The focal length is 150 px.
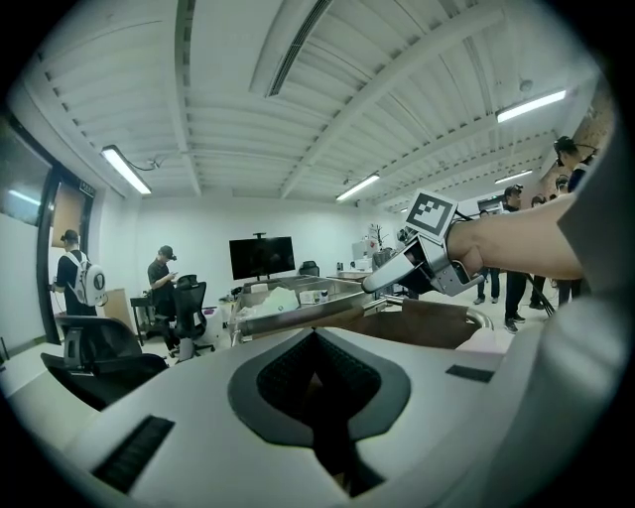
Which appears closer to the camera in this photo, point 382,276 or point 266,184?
point 382,276

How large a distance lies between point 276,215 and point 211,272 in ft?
6.030

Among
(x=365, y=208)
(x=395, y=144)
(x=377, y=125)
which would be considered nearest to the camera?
(x=377, y=125)

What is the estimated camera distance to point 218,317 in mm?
2205

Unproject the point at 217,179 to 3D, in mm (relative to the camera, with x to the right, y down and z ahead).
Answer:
(-1855, -1370, 2437)

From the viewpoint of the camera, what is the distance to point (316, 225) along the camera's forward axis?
3.864 meters

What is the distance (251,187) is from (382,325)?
3.473m

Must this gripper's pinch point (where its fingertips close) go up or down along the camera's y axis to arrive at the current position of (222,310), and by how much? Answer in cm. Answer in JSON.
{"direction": "down", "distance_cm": 109.5}

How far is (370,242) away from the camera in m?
3.909

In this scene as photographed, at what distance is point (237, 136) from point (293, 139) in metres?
0.779

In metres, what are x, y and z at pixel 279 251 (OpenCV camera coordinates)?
(-0.681, 0.030, 2.884)

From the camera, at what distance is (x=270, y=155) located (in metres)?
2.142

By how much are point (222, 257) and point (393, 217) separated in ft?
19.093

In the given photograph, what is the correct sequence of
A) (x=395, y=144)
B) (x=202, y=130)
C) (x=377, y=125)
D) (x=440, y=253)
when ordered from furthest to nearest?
(x=395, y=144) → (x=377, y=125) → (x=202, y=130) → (x=440, y=253)

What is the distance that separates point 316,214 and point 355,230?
4.807 ft

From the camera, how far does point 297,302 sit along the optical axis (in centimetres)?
57.9

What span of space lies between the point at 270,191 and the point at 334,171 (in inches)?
61.08

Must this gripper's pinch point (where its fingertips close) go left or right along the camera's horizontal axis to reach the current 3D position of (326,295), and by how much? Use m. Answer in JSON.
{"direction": "right", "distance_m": 0.046}

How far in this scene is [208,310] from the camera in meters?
2.166

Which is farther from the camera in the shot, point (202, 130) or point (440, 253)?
point (202, 130)

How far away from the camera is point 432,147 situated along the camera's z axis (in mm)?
1900

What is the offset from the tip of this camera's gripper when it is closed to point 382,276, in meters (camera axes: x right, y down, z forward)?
(0.101, -0.011, 0.113)

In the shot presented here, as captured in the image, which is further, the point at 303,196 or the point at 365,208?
the point at 365,208

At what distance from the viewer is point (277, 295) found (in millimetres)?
526

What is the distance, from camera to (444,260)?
0.529 ft

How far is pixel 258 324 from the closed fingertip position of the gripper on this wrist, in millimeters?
236

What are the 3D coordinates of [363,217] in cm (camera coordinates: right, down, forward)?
(165.3, -107.8, 479.3)
